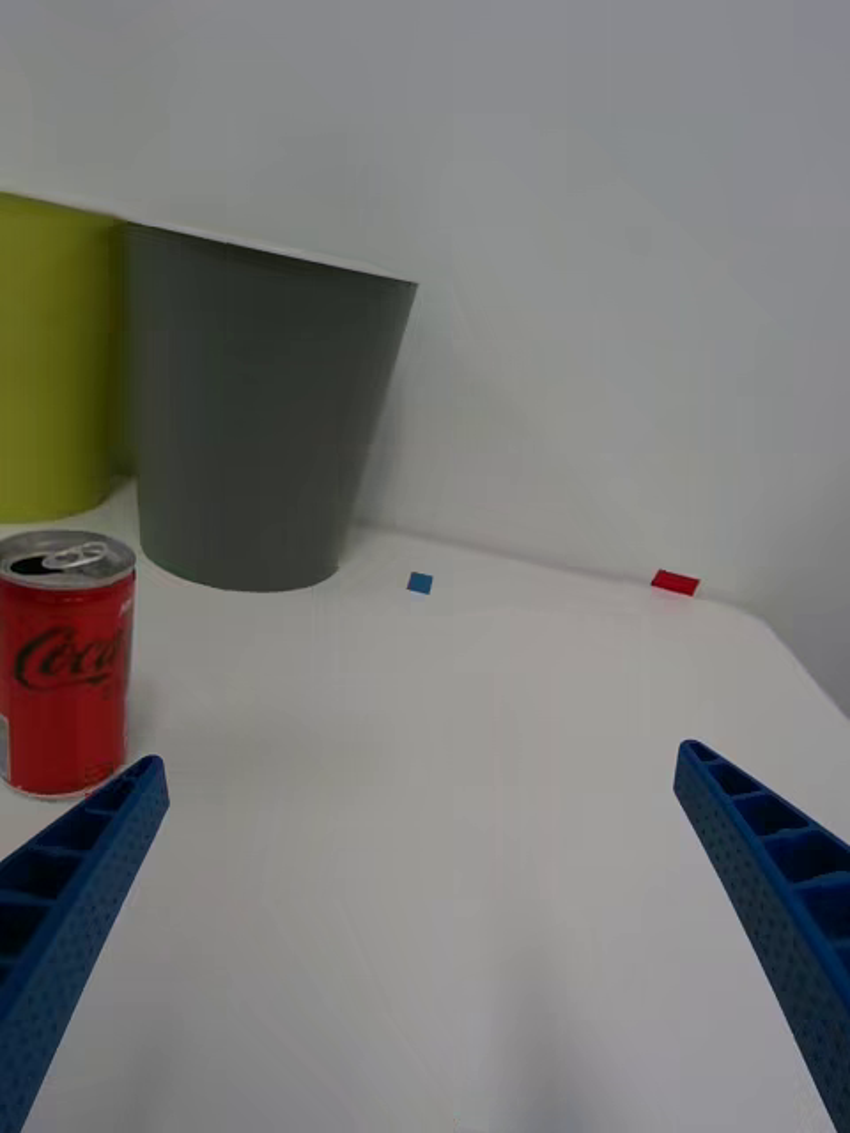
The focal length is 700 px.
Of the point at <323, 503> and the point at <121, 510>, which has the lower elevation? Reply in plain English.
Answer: Of the point at <323, 503> and the point at <121, 510>, the point at <121, 510> is lower.
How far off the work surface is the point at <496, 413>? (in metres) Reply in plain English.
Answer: Relative to the work surface, the height of the point at <496, 413> is 0.132 m.
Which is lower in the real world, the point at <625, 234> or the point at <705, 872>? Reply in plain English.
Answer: The one that's lower is the point at <705, 872>.
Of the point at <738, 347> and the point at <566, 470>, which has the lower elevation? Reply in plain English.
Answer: Of the point at <738, 347> and the point at <566, 470>, the point at <566, 470> is lower.
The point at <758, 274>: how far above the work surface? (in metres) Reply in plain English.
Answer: The point at <758, 274> is 0.292 m above the work surface.
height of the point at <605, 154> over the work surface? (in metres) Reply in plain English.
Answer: The point at <605, 154> is 0.349 m above the work surface.
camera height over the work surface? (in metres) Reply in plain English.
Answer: The camera is 0.229 m above the work surface.
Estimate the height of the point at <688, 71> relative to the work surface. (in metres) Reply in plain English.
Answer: Relative to the work surface, the height of the point at <688, 71> is 0.413 m.
